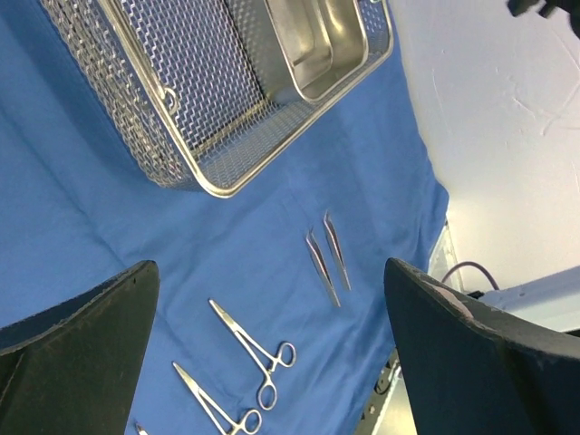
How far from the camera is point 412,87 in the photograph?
0.706m

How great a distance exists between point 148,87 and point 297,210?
241 millimetres

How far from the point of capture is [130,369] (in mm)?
117

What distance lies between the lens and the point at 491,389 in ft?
0.251

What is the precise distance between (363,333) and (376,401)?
123mm

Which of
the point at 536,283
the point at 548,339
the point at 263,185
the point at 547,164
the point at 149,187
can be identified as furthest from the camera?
the point at 547,164

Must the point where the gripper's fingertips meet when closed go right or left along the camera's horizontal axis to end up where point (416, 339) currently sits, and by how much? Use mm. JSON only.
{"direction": "right", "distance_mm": 44}

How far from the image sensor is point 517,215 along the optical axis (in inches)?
29.89

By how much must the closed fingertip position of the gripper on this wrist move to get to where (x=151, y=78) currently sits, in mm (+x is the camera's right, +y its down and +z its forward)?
(-69, -96, 65)

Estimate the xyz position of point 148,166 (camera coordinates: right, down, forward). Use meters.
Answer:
(-0.098, -0.035, 0.267)

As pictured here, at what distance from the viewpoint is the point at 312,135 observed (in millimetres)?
448

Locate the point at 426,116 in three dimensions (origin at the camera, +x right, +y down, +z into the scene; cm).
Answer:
(24.9, -18.5, 72.5)

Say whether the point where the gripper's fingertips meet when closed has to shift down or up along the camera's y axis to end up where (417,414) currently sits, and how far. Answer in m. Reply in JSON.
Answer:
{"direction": "down", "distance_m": 0.039}

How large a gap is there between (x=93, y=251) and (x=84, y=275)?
17 millimetres

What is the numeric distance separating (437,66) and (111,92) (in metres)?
0.585

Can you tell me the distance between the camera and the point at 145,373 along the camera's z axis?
11.16 inches

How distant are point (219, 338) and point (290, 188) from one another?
0.169 m

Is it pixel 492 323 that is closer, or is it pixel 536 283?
pixel 492 323

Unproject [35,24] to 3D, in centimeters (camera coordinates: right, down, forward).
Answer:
(-15.2, -11.5, 22.7)

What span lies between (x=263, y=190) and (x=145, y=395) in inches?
8.01

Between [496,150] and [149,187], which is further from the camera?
[496,150]

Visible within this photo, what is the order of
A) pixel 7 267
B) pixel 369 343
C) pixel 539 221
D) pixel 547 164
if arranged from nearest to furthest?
pixel 7 267 < pixel 369 343 < pixel 547 164 < pixel 539 221

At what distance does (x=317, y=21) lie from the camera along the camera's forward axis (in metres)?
0.448

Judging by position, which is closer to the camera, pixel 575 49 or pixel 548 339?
pixel 548 339

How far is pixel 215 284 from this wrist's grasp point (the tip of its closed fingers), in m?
0.200

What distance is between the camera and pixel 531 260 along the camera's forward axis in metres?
0.806

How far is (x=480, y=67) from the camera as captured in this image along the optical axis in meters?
0.636
